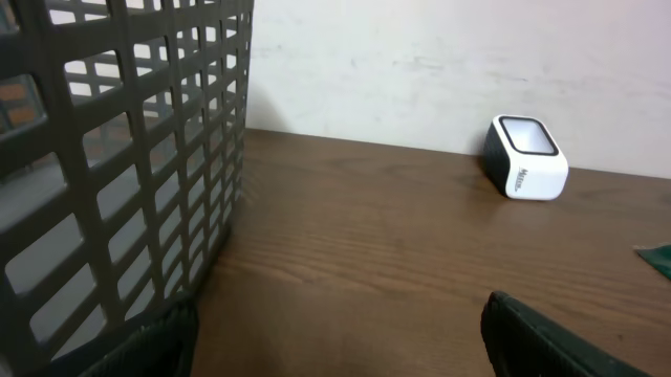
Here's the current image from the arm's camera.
the spot at (145, 338) to the spot at (125, 331) dist (centimetres): 0.5
range the spot at (285, 223) to the spot at (555, 187) (centimetres): 38.7
depth of the spot at (174, 268) (centimetres): 21.4
the spot at (285, 223) depth from viewpoint (centimetres): 39.6
point-to-point distance the spot at (259, 32)–the spot at (174, 268) (centimetres): 44.8
the spot at (259, 32) or the spot at (145, 338) farther away: spot at (259, 32)
the spot at (618, 241) or the spot at (125, 331) farther away: spot at (618, 241)
distance from camera to the spot at (555, 187) (centimetres): 48.8
